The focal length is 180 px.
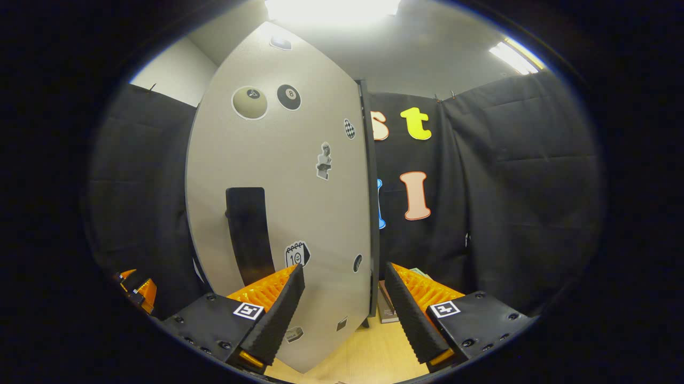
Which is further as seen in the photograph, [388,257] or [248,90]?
[388,257]

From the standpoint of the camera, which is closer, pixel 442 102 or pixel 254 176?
pixel 254 176

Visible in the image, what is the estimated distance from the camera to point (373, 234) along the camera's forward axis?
380 millimetres

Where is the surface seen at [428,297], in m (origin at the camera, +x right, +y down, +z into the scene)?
(0.055, 0.073, 0.080)

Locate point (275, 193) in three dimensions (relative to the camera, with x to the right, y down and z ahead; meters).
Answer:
(-0.072, -0.002, 0.172)

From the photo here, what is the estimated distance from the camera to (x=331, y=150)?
0.861ft

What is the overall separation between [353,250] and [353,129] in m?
0.281

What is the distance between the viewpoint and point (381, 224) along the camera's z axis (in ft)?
2.853

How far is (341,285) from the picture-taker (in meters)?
0.274

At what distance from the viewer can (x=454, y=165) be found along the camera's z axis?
84.4 centimetres

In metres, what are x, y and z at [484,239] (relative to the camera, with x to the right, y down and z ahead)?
(0.722, 0.254, 0.618)

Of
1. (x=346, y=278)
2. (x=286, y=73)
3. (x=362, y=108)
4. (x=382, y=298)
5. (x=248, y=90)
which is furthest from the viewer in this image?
(x=382, y=298)

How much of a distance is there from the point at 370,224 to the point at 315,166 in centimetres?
22.1

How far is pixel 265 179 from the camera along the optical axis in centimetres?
16.2

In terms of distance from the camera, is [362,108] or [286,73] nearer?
[286,73]

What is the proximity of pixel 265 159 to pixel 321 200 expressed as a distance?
0.107 metres

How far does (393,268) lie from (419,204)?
2.776 feet

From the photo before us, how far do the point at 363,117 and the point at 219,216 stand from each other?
1.254 ft

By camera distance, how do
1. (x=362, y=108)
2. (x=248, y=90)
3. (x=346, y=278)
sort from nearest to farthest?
(x=248, y=90), (x=346, y=278), (x=362, y=108)

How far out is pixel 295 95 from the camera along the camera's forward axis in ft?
0.630

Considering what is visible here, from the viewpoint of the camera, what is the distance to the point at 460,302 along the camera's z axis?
0.197ft

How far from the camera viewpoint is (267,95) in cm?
15.5

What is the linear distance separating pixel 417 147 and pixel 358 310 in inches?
37.24
